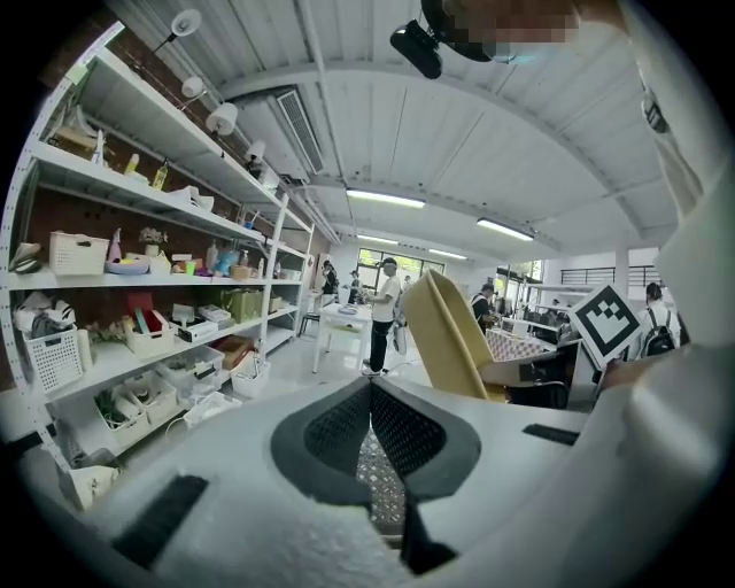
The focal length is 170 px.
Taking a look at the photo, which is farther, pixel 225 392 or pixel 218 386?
pixel 225 392

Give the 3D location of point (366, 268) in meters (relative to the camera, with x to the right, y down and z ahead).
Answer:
(0.005, -0.765, 5.440)

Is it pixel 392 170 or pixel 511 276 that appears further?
pixel 511 276

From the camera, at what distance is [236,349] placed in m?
1.516

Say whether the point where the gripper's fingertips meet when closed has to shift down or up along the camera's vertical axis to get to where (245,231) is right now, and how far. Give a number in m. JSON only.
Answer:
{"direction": "up", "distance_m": 0.569}

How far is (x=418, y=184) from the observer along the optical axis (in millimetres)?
2502

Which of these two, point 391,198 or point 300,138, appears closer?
point 300,138

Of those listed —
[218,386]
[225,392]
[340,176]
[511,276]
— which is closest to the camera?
[218,386]

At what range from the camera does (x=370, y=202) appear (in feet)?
11.620

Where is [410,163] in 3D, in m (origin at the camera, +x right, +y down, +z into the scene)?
(0.608, -1.790, 2.041)

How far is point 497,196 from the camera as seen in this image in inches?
86.53

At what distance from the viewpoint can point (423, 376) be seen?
7.701 feet

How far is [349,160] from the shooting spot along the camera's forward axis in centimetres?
218.0

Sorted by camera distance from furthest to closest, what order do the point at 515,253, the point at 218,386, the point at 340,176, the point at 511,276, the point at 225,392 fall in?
the point at 511,276, the point at 515,253, the point at 340,176, the point at 225,392, the point at 218,386

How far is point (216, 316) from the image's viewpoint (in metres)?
1.159

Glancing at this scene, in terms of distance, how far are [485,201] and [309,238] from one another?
10.161 feet

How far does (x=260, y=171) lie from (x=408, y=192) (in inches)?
90.24

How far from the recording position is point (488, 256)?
4.571 m

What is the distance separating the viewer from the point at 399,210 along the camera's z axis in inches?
144.85

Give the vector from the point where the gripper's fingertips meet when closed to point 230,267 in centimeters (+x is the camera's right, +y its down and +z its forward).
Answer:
(-114.8, -26.4, 111.0)

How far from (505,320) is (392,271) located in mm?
2375

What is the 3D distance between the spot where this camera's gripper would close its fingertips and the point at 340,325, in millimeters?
2071

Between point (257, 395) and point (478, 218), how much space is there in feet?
13.240

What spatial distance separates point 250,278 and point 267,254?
0.396 metres

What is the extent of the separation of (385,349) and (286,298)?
72.69 inches

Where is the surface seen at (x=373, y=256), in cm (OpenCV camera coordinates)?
(22.4, -113.3, 541.9)

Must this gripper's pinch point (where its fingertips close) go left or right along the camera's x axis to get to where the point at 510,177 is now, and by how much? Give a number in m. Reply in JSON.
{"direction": "right", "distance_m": 1.942}
